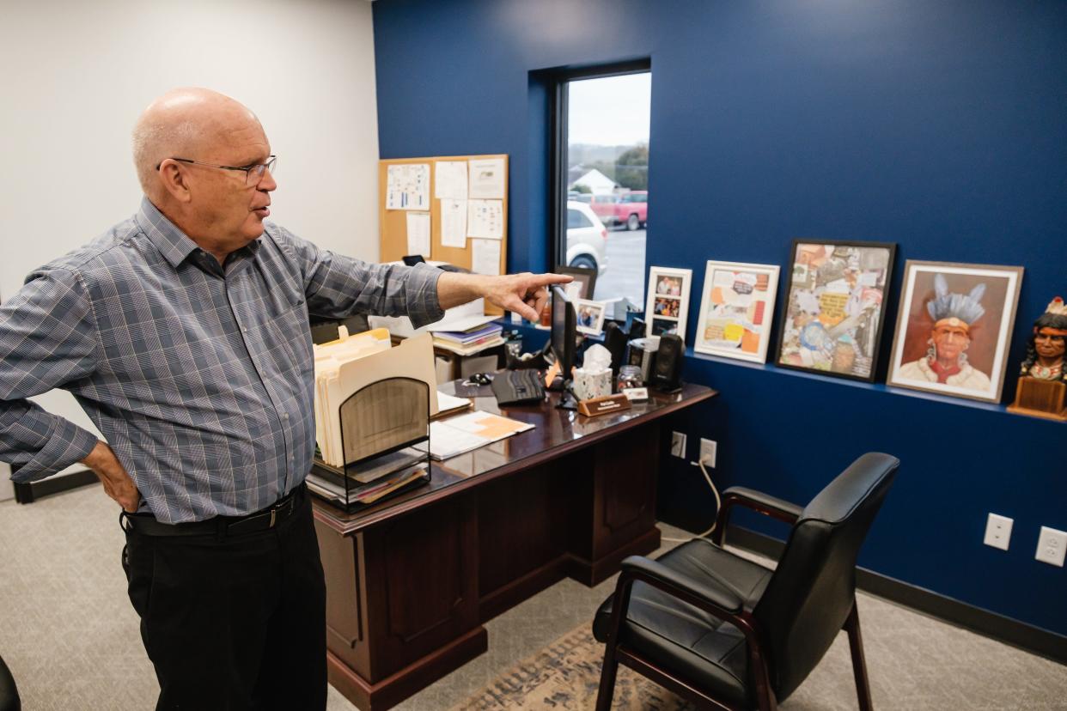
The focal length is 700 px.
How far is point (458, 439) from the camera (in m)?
2.29
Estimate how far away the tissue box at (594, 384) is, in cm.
266.4
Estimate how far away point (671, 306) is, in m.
3.23
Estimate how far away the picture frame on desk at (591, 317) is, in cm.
346.5
